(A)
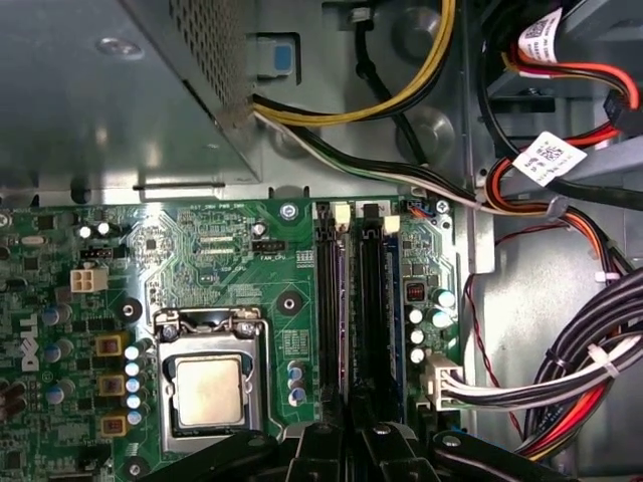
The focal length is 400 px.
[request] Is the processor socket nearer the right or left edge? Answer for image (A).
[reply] Left.
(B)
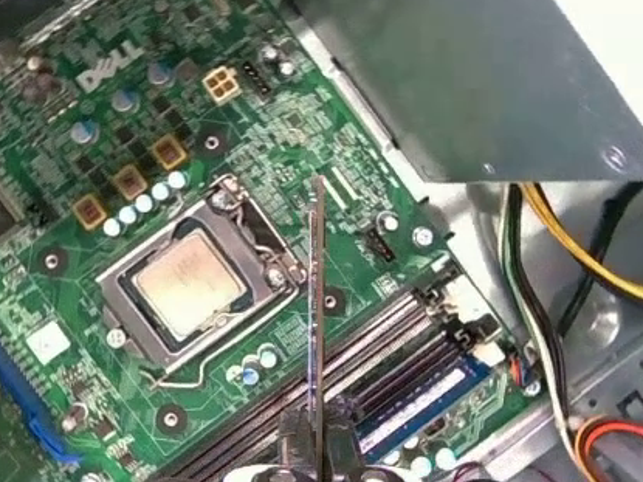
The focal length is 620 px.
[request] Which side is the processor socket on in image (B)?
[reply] Left.
